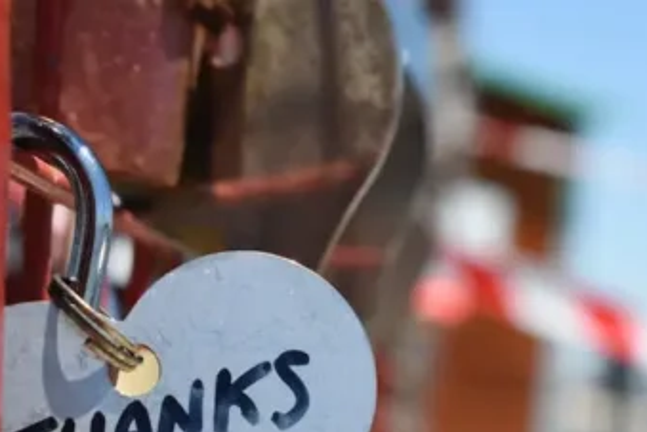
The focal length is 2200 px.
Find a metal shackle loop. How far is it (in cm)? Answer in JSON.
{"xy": [84, 234], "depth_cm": 39.0}
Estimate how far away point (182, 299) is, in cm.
38.8
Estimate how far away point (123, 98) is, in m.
0.399
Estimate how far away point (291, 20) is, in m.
0.406
